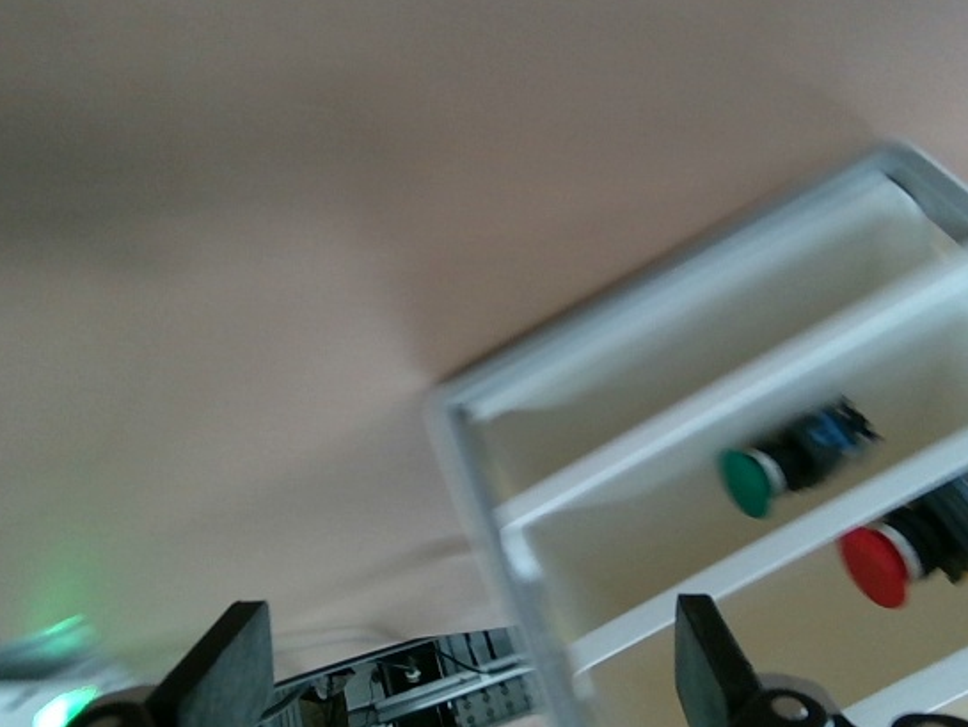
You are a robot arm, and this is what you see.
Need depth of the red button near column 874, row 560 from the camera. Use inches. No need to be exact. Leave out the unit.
12
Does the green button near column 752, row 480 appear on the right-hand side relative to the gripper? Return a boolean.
true
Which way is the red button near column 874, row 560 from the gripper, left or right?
right
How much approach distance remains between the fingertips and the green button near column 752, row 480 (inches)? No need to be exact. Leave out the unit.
7
